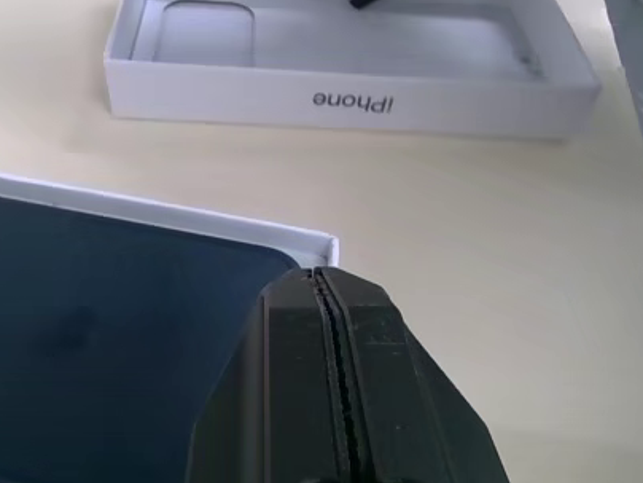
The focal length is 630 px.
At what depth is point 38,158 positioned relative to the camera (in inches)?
7.82

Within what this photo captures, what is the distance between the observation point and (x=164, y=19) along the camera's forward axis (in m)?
0.257

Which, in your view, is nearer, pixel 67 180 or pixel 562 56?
pixel 67 180

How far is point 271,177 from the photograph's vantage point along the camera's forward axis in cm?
21.0

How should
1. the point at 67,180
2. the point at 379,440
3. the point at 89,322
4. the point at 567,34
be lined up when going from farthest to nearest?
the point at 567,34, the point at 67,180, the point at 89,322, the point at 379,440

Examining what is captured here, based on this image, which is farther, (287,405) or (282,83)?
(282,83)

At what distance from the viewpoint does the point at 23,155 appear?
19.8 cm

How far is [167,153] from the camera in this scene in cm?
21.0

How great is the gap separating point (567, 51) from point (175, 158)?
0.159 metres

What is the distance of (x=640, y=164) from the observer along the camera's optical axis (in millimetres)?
236

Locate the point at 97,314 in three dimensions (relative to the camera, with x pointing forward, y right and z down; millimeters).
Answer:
(147, -54, 18)

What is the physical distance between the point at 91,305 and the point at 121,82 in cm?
9.4

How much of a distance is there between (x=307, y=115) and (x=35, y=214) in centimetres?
10.2

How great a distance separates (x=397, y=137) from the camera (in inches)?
9.03

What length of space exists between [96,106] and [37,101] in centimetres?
2.1

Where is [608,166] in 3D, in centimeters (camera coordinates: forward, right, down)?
(23.4, 10.2, -2.7)

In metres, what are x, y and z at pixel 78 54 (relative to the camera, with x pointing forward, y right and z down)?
(0.238, -0.096, -0.074)

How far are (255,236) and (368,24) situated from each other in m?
0.143

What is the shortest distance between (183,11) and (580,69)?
0.160 metres

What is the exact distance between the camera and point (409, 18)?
279 mm

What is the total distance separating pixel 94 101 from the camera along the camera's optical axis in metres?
0.221

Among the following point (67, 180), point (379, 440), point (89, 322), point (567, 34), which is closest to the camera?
point (379, 440)

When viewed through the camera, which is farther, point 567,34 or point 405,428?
point 567,34
